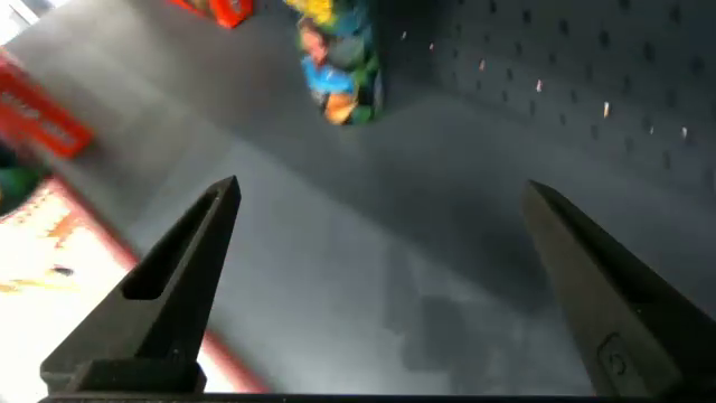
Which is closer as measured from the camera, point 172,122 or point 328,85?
point 328,85

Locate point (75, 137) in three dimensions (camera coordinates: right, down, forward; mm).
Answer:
(-298, -65, 386)

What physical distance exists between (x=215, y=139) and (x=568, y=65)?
31.9 cm

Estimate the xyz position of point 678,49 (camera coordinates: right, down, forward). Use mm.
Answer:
(183, -85, 209)

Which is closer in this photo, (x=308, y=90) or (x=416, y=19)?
(x=416, y=19)

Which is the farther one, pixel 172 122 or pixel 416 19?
pixel 172 122

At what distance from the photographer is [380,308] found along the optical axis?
272 millimetres

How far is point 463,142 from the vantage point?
0.33m

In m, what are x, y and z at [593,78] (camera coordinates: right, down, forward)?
(0.162, -0.083, 0.251)

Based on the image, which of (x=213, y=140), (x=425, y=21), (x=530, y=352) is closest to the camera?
(x=530, y=352)

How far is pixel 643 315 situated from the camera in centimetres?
7.2

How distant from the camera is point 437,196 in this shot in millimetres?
311

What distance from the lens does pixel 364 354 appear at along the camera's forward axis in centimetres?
25.8

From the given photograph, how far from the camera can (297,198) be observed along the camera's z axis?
33.0 cm

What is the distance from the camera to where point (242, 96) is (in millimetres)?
402

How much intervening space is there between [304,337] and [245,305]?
0.06 metres

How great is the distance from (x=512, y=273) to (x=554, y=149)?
0.391 feet

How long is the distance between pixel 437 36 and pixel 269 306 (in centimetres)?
26.0

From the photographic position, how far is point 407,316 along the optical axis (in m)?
0.27

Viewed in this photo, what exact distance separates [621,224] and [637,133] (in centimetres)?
6.9

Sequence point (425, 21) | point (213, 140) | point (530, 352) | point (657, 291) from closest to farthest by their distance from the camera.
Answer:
point (657, 291), point (530, 352), point (425, 21), point (213, 140)

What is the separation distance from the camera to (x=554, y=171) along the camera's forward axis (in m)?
0.31
